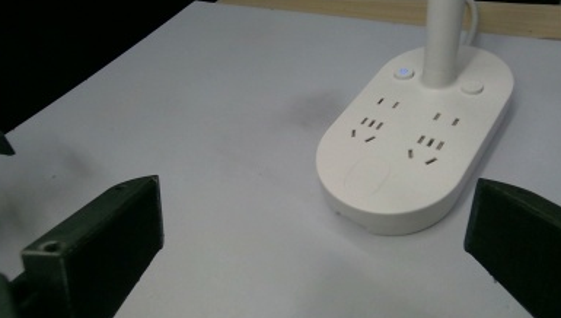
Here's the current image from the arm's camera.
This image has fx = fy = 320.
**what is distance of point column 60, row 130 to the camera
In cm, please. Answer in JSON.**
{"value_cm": 43.0}

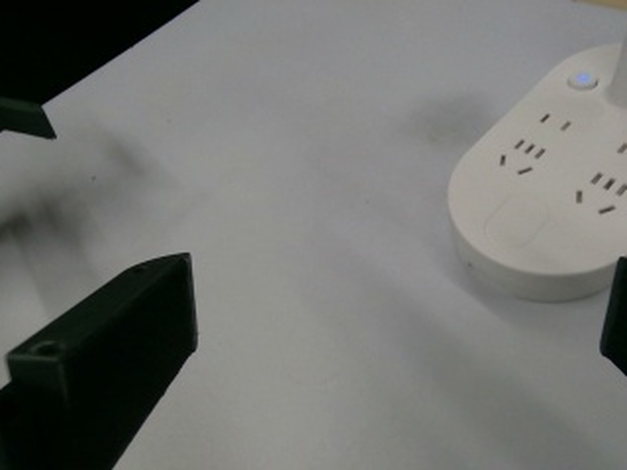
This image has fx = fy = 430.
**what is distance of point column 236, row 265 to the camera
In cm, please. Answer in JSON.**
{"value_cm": 28.6}

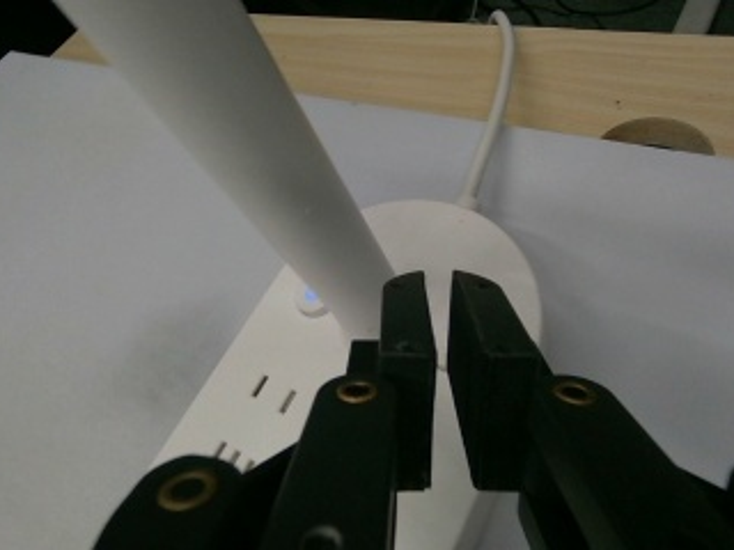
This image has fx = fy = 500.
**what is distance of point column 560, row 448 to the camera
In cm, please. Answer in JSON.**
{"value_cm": 5.9}

